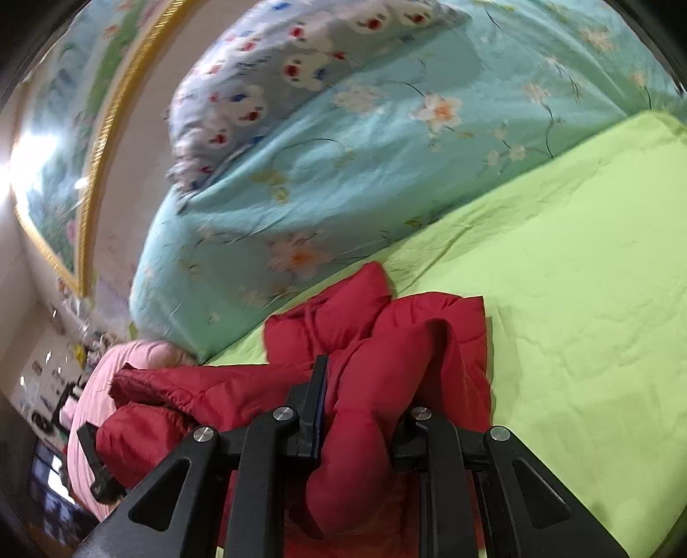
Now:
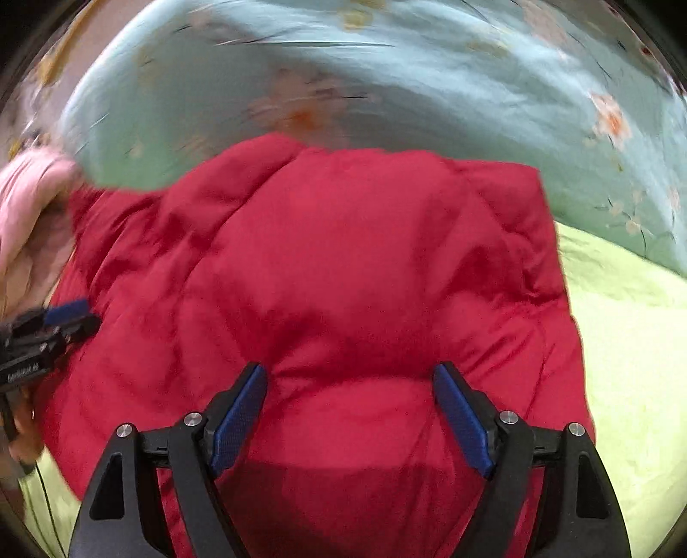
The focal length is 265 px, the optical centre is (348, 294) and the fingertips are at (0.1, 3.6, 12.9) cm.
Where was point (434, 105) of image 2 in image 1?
[348, 213]
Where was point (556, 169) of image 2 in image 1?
[432, 183]
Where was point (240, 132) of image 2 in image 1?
[274, 279]
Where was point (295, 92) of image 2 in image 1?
[286, 248]
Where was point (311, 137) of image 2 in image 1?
[311, 263]
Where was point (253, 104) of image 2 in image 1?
[270, 263]
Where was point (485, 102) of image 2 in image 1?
[366, 190]
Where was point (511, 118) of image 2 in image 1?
[384, 184]
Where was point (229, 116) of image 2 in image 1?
[262, 275]
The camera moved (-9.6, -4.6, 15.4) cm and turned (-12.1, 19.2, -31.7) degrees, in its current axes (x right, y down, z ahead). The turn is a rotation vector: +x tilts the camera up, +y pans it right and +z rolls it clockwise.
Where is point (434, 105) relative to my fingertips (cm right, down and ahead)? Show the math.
Same point in image 1: (348, 213)
Lens distortion: too large to triangulate
Estimated depth ~ 15.9 cm
Right of the camera ~ 6.7 cm
Down from the camera ~ -14.6 cm
Offset = (right, down, depth) - fingertips = (6.7, -14.6, 15.9) - (0.1, 3.6, 12.9) = (6.6, -18.2, 3.0) cm
If I closed now, would that point be between the fingertips? no
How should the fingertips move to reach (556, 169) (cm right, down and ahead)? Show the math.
Same point in image 1: (432, 183)
Lens distortion: too large to triangulate
Estimated depth ~ 15.9 cm
Right of the camera ~ 18.4 cm
Down from the camera ~ -11.0 cm
Offset = (right, down, depth) - fingertips = (18.4, -11.0, 15.9) - (0.1, 3.6, 12.9) = (18.3, -14.6, 3.0) cm
If I closed now, would that point be between the fingertips? no
